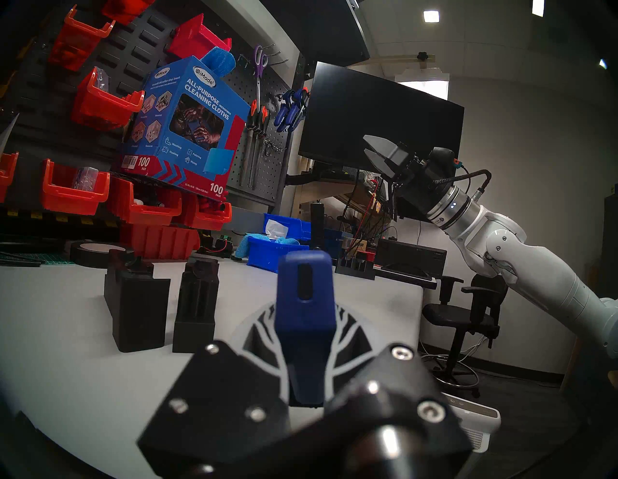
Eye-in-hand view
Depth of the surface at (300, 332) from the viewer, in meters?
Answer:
0.092 meters
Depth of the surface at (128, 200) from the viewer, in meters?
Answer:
0.362 meters
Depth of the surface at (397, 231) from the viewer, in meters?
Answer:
2.418 meters
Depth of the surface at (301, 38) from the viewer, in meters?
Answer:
0.861 meters
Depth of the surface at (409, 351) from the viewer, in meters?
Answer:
0.078 meters
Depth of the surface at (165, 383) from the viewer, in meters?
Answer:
0.135 meters
